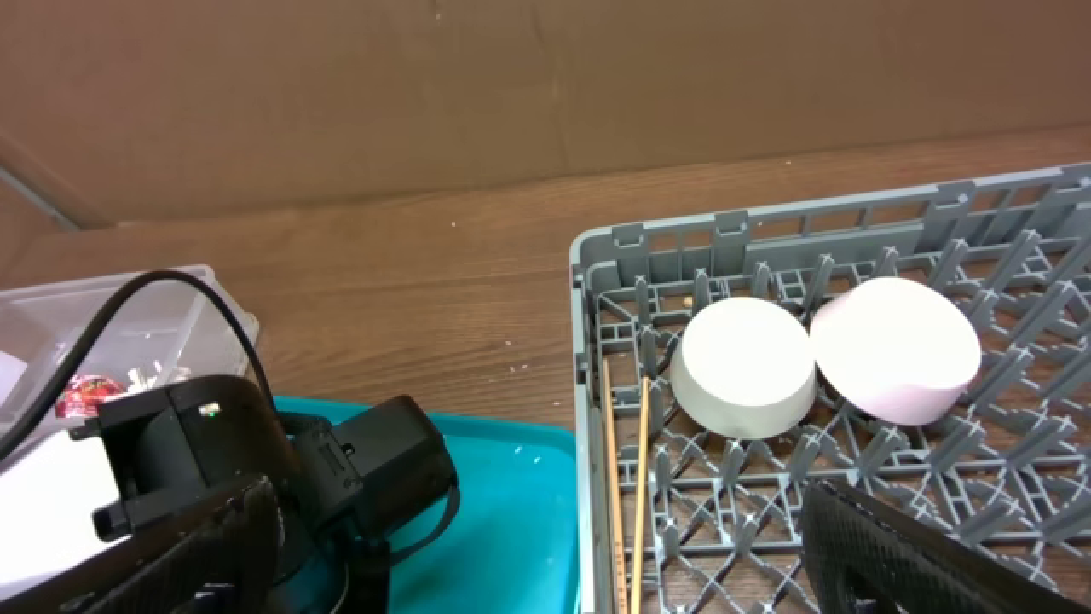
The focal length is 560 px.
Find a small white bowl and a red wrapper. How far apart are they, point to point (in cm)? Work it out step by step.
Small white bowl: at (744, 357), depth ≈ 42.8 cm
Red wrapper: at (80, 394), depth ≈ 63.5 cm
Difference in the image plane ≈ 69.4 cm
Depth difference = 63.5 - 42.8 = 20.7 cm
Total distance = sqrt(difference in the image plane^2 + depth difference^2) = sqrt(69.4^2 + 20.7^2) = 72.4 cm
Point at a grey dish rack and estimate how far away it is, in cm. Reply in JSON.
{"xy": [986, 237], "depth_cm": 51.8}
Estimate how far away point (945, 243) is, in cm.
52.3
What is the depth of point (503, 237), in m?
0.69
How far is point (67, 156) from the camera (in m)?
0.78
